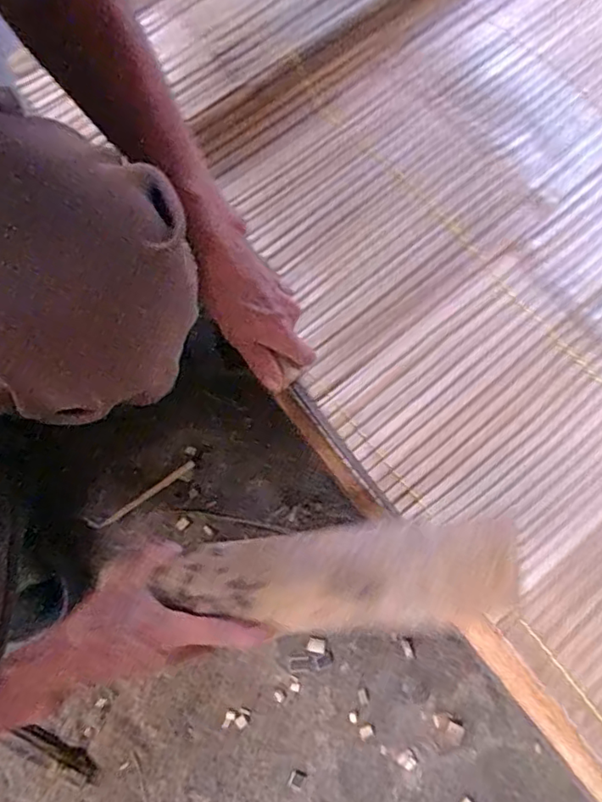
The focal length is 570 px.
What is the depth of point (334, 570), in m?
0.412
